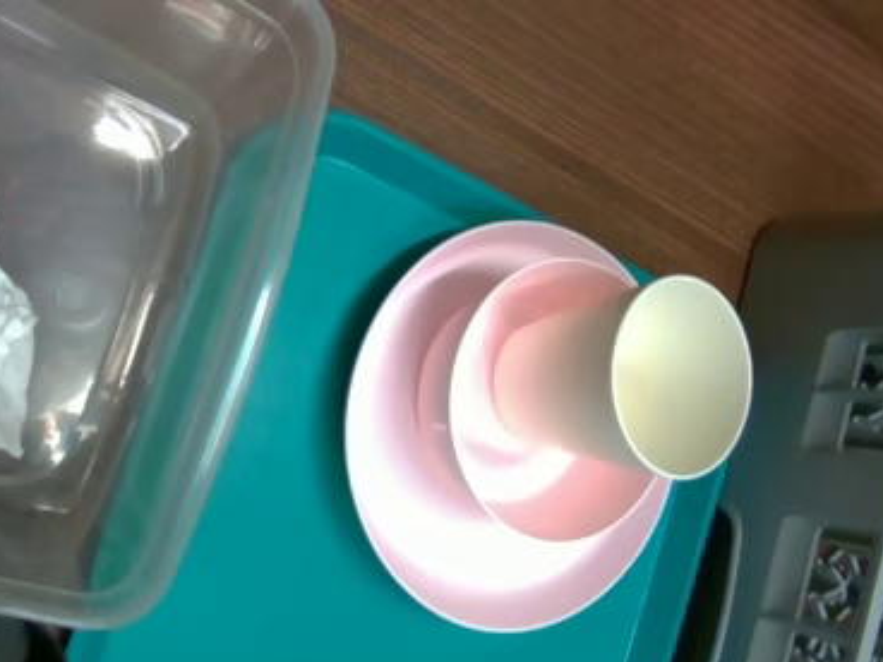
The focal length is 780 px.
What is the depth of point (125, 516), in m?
0.260
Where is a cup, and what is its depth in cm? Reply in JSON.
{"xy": [622, 375], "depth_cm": 29.8}
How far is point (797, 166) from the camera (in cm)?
45.2
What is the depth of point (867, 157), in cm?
47.7
